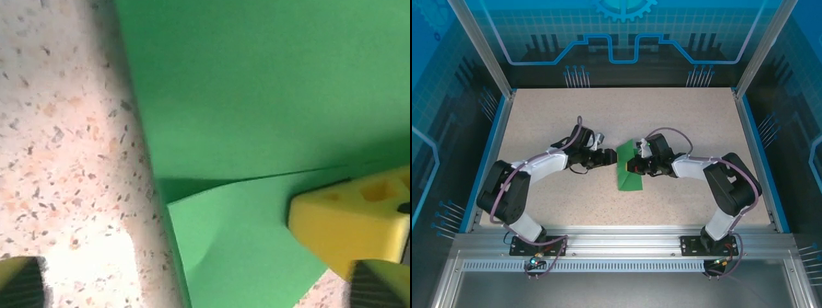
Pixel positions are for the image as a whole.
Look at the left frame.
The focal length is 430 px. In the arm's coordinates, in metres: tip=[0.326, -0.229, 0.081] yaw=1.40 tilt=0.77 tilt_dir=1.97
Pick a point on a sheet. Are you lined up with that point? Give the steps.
Sheet: pixel (278, 27)
Going straight down, the gripper lands at: (71, 210)
Error right in the picture ≈ 0.046 m
Error up in the picture ≈ 0.061 m
Picture right, in the arm's axes = (cos(yaw), sin(yaw)) = (cos(1.40), sin(1.40)) = (0.170, 0.985)
Picture up, in the arm's axes = (-sin(yaw), cos(yaw)) = (-0.985, 0.170)
Move = error right × picture right + error up × picture up = 0.046 × (0.170, 0.985) + 0.061 × (-0.985, 0.170) = (-0.052, 0.056) m
Goal = tip + move = (0.326, -0.229) + (-0.052, 0.056) = (0.274, -0.173) m
Length of the move = √((-0.052)² + 0.056²) = 0.076 m
Lined up (within 0.02 m)? 0.076 ≥ 0.02, so no
